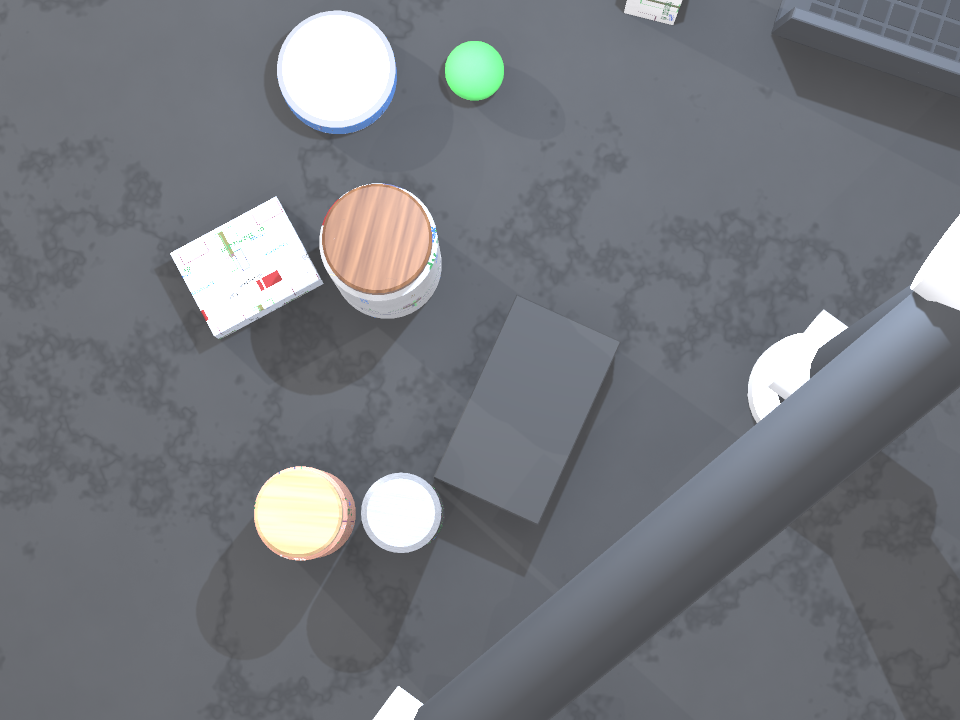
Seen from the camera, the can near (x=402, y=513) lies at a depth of 1.43 m.
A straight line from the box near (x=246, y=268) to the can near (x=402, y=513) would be 0.23 m long.
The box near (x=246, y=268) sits 1.55 m from the camera.
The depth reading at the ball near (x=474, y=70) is 1.55 m.
